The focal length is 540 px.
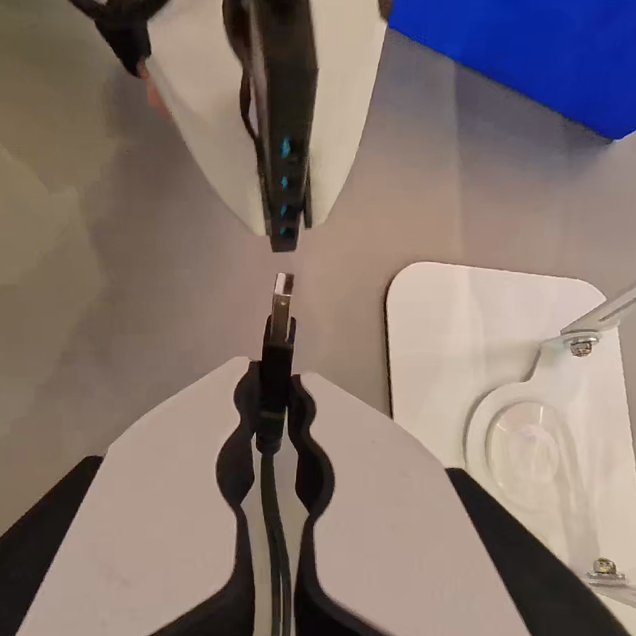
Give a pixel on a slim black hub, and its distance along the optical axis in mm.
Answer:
(287, 151), 137 mm

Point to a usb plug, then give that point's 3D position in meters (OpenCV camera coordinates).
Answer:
(278, 346), at (-0.010, 0.009, 0.131)

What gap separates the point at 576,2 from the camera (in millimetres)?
337

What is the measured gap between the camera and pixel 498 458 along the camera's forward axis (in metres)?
0.298

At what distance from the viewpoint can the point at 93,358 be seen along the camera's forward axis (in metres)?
0.246

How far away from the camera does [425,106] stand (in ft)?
1.214

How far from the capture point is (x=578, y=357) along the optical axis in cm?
34.6

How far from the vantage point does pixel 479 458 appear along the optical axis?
298 millimetres

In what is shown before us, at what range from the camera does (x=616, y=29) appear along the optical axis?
0.348 meters

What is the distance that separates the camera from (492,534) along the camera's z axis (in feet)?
0.261

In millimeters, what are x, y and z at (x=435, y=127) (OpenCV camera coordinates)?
(71, -111, 368)
